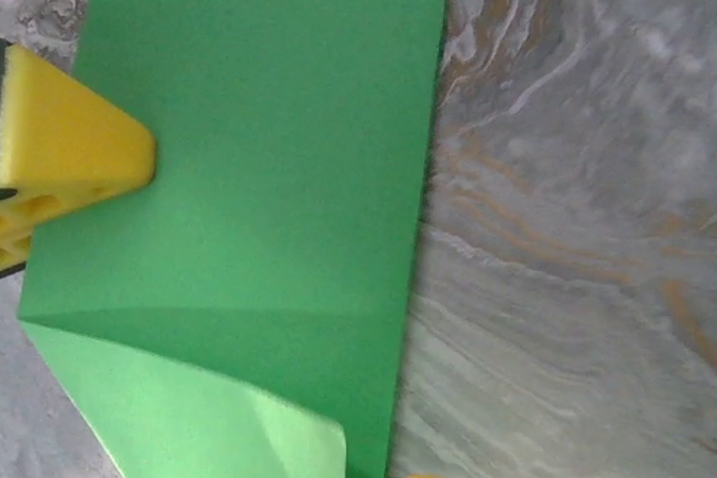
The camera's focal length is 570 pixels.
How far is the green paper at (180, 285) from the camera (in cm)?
15.5
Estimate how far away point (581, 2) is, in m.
0.121
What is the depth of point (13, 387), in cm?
25.6
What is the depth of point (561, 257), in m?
0.120
